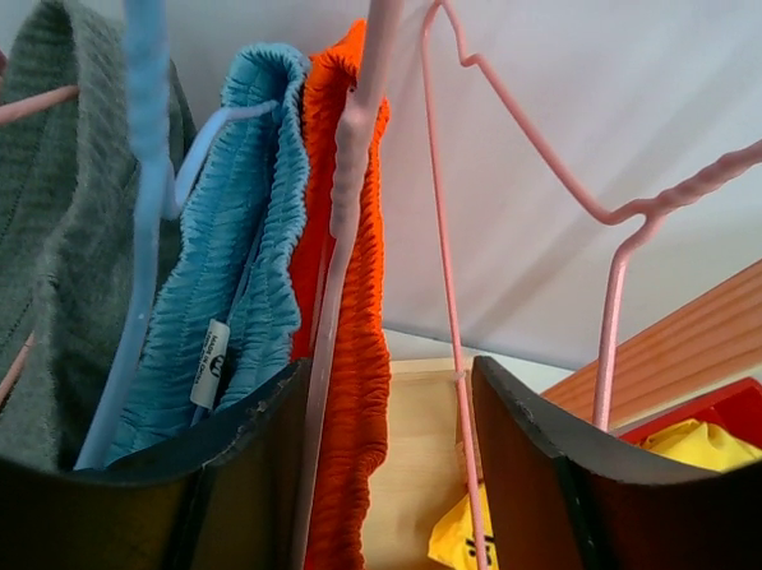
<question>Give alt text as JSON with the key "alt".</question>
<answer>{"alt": "Grey, blue and orange fabric items on pink and blue hangers, seen from above a gripper's dark fingers"}</answer>
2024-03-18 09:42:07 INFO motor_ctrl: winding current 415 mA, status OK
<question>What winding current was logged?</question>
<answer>415 mA</answer>
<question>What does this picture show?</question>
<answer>Grey, blue and orange fabric items hang on pink and blue hangers against a pale wall, with dark gripper fingers in front and yellow and red items below.</answer>
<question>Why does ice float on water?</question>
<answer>Ice is less dense than liquid water, so it floats.</answer>
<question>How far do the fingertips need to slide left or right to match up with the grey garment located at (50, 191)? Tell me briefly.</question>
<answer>Should be 14.5 cm to the left.</answer>
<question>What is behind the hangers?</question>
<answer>A plain, pale wall</answer>
